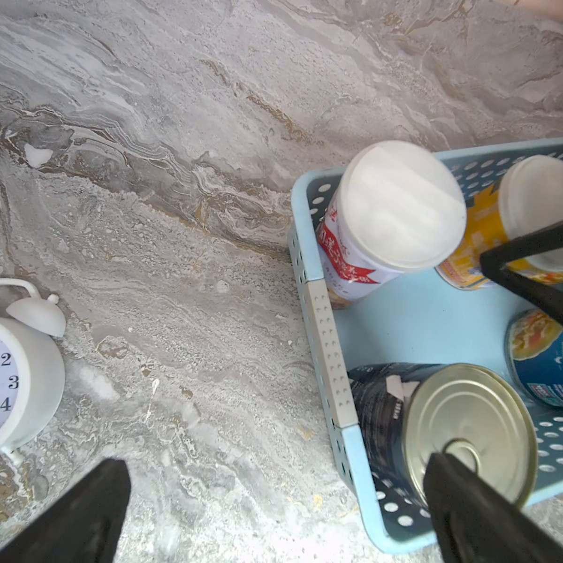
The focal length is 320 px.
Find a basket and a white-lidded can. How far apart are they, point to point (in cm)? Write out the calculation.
Basket: at (421, 321), depth: about 27.7 cm
White-lidded can: at (390, 229), depth: about 15.3 cm
Gap in the image plane: about 9.0 cm
Depth gap = 27.7 - 15.3 = 12.4 cm
Straight-line distance = sqrt(gap in the image plane^2 + depth gap^2) = sqrt(9.0^2 + 12.4^2) = 15.3 cm
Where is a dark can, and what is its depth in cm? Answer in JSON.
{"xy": [427, 407], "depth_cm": 15.5}
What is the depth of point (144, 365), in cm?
23.6
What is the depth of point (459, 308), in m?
0.286
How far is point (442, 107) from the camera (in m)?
0.331
